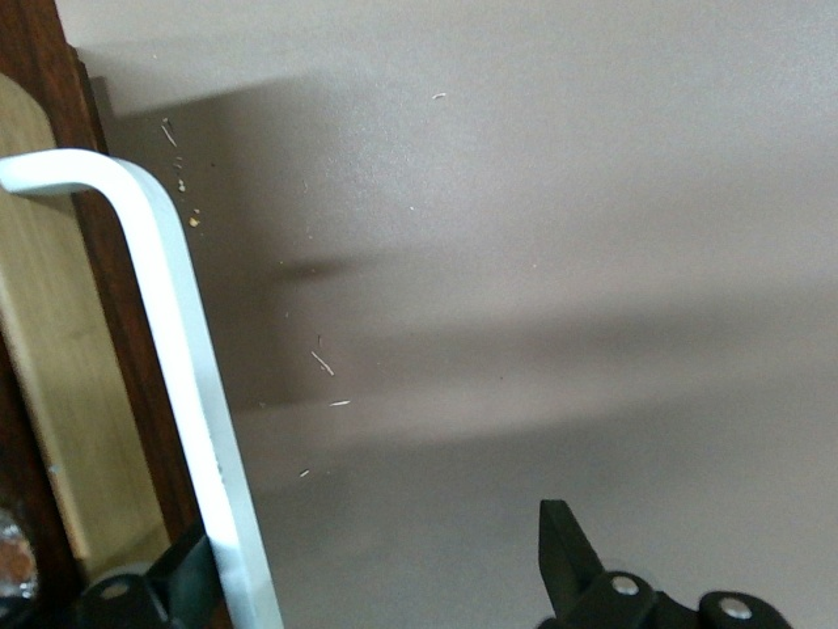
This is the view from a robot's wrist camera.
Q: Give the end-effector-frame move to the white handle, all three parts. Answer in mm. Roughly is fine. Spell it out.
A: left by seventy-seven millimetres / up by one hundred two millimetres / back by thirty-five millimetres
